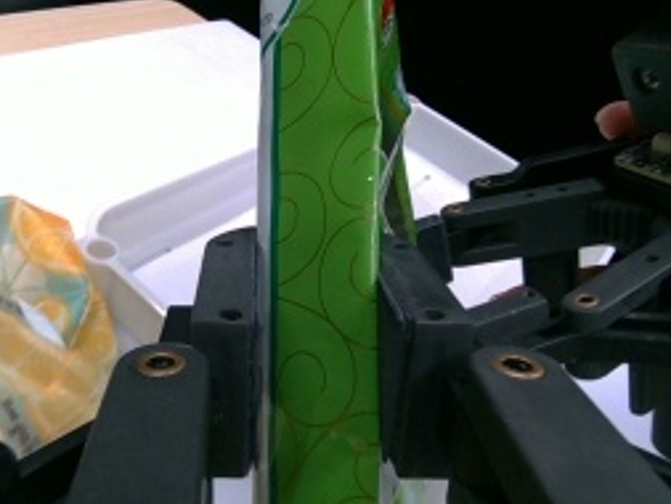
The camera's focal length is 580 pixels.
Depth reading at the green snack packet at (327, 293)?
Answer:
3.5 in
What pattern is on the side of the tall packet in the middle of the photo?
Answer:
It has thin, dark curling swirls printed on it.
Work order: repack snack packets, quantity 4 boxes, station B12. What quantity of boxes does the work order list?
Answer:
The work order lists 4 boxes.
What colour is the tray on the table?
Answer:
White
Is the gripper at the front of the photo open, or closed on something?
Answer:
Closed on a packet
